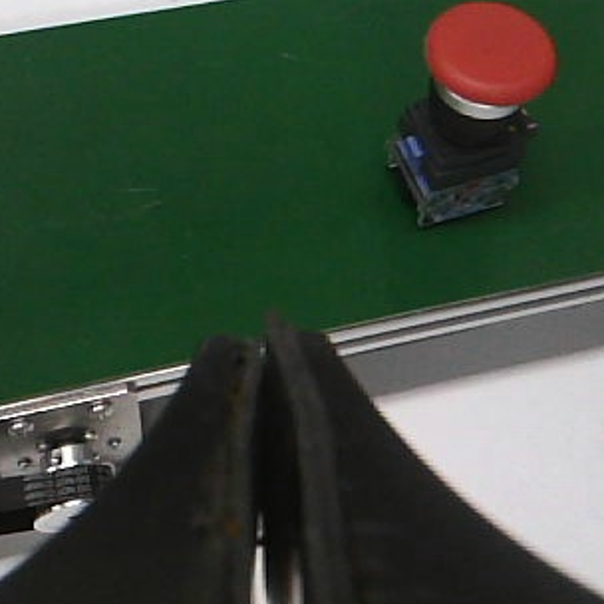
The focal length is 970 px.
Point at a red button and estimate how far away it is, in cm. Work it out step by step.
Location: (487, 52)
Opposite edges: (426, 53), (555, 53)
Size in pixels = 555 - 426 = 129 px
True size: about 3.6 cm
Depth = focal length * true size / size in pixels = 970 * 3.6 / 129 = 27.1 cm
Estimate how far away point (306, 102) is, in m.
0.365
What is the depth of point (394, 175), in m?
0.348
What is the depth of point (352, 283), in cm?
32.4
